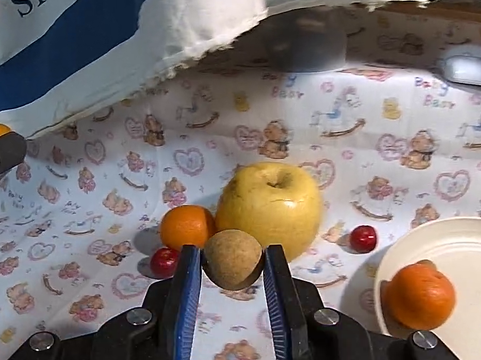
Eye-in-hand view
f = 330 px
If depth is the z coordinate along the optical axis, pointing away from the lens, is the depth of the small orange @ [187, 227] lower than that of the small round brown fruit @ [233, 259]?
no

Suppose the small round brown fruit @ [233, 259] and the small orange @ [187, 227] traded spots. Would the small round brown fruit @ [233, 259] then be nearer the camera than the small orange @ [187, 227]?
no

